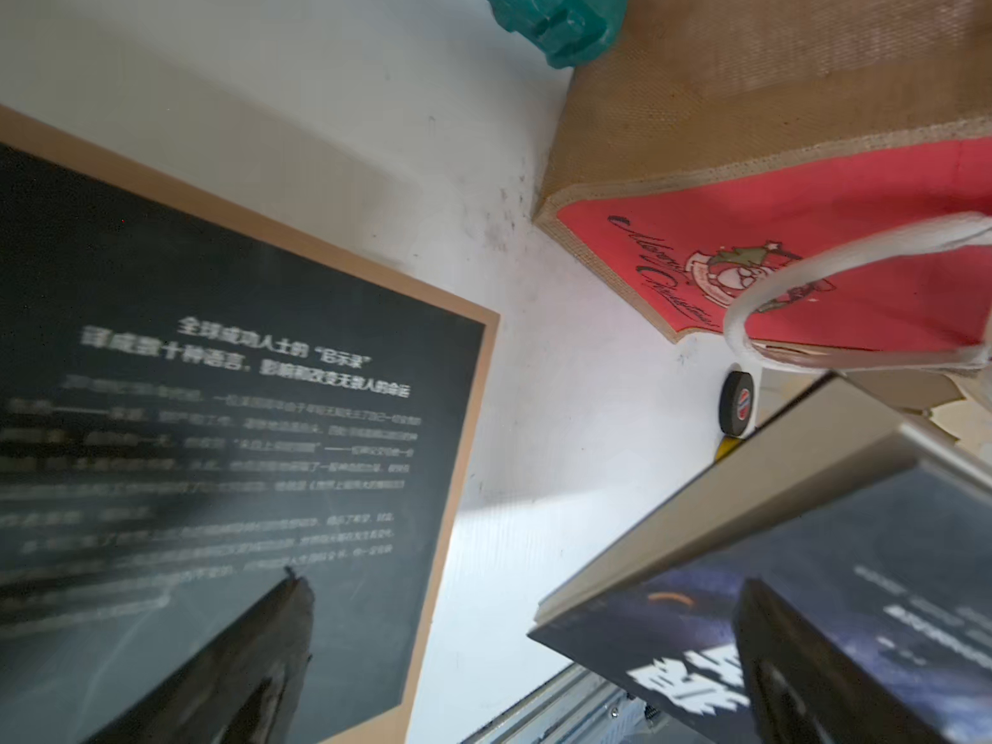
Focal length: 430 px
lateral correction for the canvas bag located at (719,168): right by 3.9 in
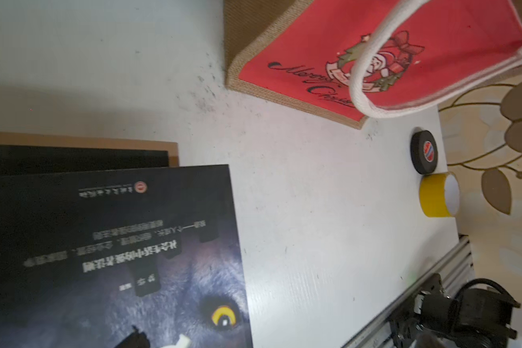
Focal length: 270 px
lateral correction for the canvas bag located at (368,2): right by 2.7 in
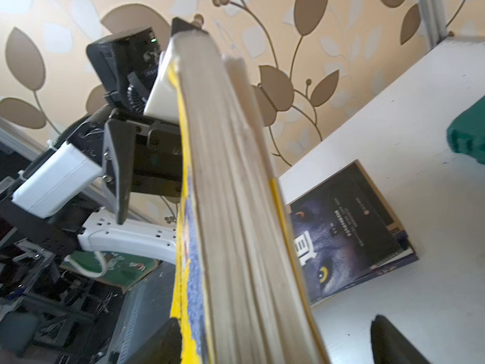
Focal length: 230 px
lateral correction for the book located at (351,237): right by 4.4 in
